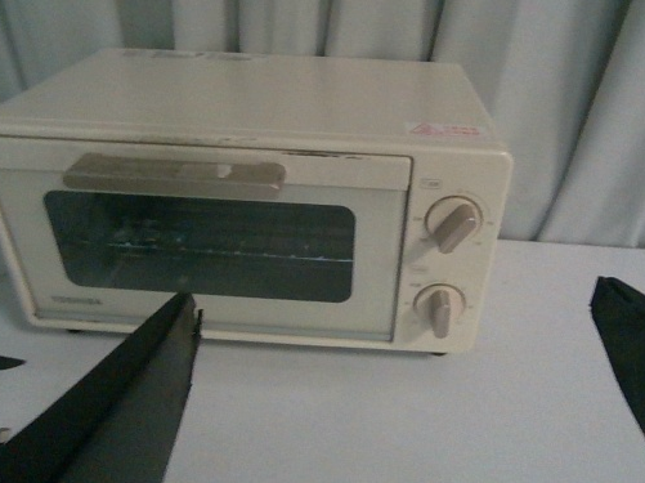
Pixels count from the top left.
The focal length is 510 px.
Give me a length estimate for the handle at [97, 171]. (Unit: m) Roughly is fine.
Approximately 0.13 m.
